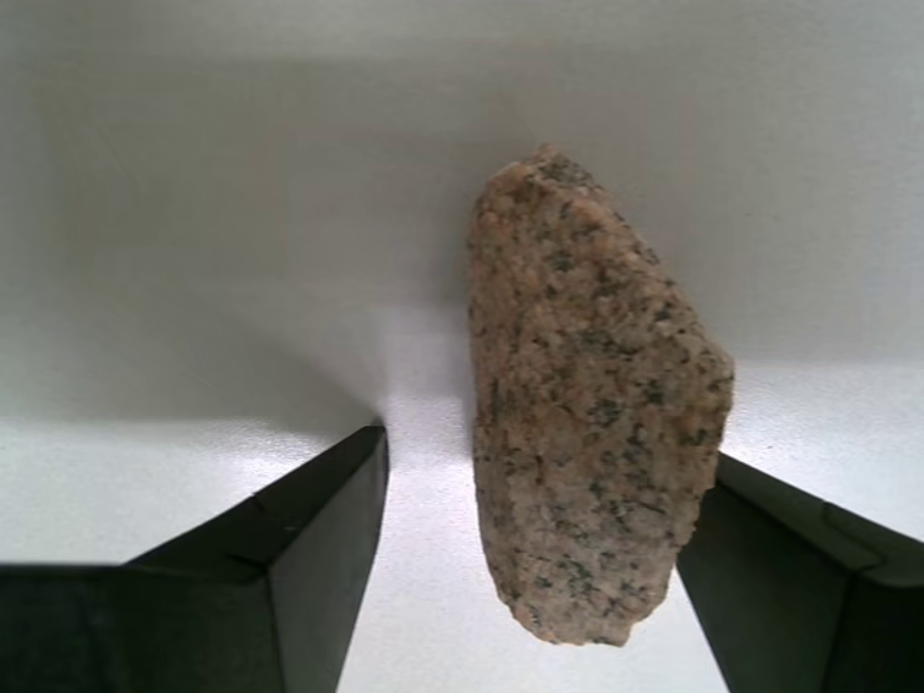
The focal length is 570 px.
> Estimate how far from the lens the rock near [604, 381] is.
Approximately 7.6 centimeters.
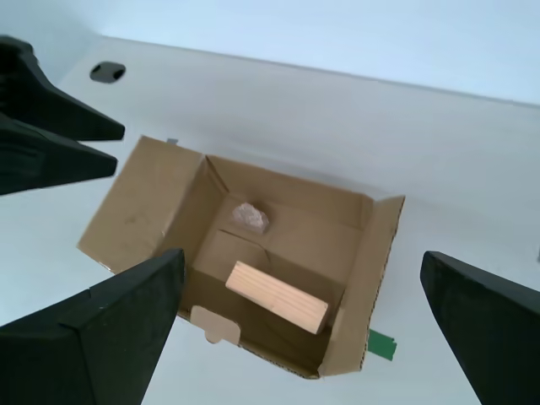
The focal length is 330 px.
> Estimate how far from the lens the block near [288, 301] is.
Approximately 37.8 centimeters.
